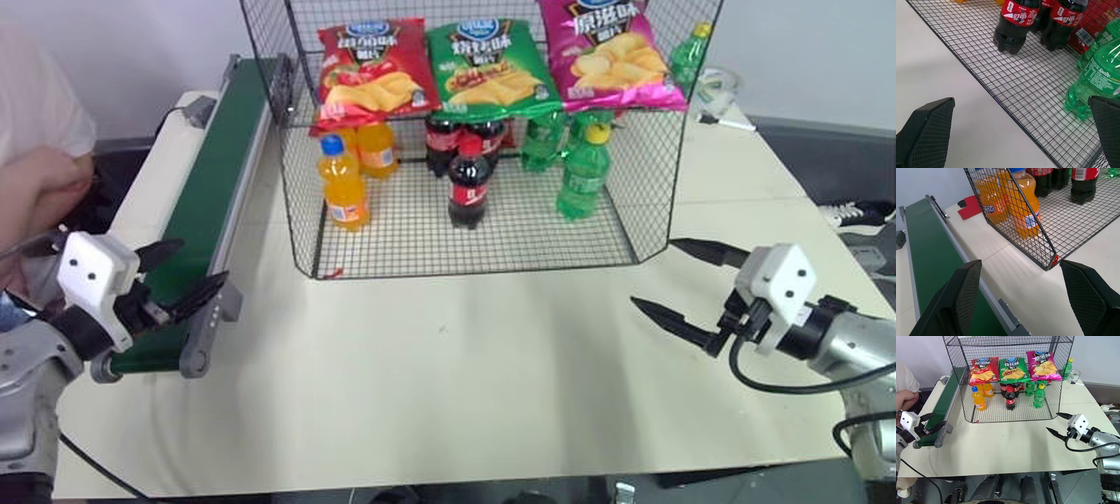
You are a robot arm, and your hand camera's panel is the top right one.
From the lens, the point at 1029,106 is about 12.1 in away.
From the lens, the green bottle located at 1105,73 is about 10.3 in away.
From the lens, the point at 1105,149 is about 3.4 in away.
